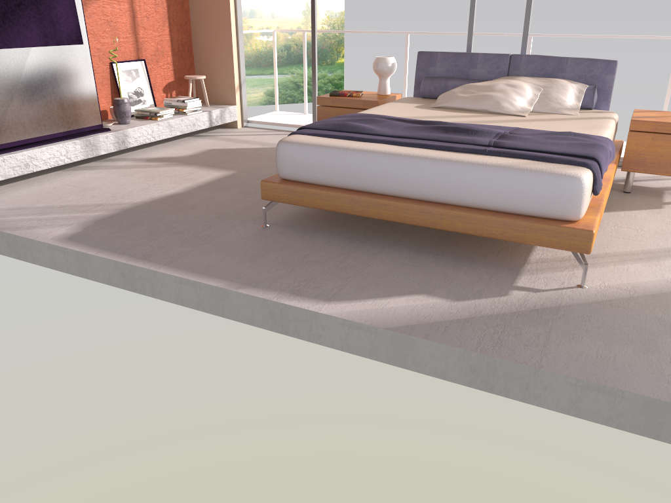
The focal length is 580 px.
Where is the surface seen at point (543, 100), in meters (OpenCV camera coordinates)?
(1.62, -1.18, 4.53)

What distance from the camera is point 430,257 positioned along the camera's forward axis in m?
3.31

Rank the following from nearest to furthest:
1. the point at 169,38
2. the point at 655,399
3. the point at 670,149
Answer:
the point at 655,399
the point at 670,149
the point at 169,38

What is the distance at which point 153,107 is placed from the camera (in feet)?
20.1

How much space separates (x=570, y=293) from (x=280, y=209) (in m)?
2.04

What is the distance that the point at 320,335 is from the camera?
9.01 feet

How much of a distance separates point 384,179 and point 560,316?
121 centimetres

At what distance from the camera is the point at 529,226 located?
2.97m

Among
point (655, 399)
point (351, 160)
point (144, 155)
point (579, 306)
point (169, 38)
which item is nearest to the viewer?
point (655, 399)

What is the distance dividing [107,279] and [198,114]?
11.0ft

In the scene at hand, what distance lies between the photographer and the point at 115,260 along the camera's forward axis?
3.27 m

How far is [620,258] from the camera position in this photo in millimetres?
3299

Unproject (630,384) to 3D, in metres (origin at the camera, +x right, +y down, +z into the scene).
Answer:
(1.11, 0.50, 2.19)

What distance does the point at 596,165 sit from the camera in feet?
9.90

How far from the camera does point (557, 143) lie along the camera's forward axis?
10.9 feet

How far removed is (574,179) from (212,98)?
510 cm

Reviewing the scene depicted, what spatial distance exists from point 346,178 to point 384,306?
38.2 inches

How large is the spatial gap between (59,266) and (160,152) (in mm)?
2453

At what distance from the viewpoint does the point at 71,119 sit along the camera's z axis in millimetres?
5005

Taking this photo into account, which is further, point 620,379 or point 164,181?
point 164,181

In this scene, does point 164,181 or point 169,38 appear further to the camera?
point 169,38

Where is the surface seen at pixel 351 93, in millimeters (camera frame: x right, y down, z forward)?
(149, -1469, 5396)

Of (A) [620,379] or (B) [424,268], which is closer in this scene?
(A) [620,379]
